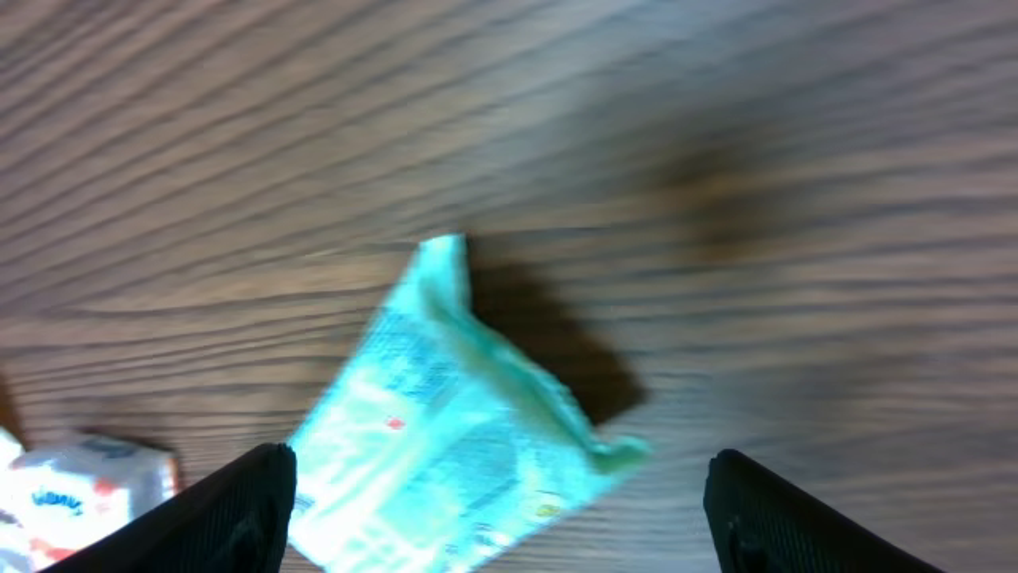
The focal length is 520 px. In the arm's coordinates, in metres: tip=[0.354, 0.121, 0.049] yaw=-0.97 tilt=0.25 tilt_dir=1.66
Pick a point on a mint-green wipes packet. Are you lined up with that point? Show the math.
Mint-green wipes packet: pixel (447, 446)
Spot straight below the gripper: (536, 381)
Offset right in the image ≈ -0.023 m
Offset up in the image ≈ -0.021 m
Image right, in the arm's axes = (cos(yaw), sin(yaw)) = (cos(-0.97), sin(-0.97)) = (0.565, -0.825)
Image up, in the arm's axes = (-sin(yaw), cos(yaw)) = (0.825, 0.565)
Move = offset right * image right + offset up * image up = -0.023 * (0.565, -0.825) + (-0.021) * (0.825, 0.565) = (-0.030, 0.007) m
Target = tip + move = (0.354, 0.121) + (-0.030, 0.007) = (0.324, 0.128) m
Length of the move = sqrt((-0.030)^2 + 0.007^2) = 0.031 m
Lined up (within 0.02 m)? 0.031 >= 0.02, so no
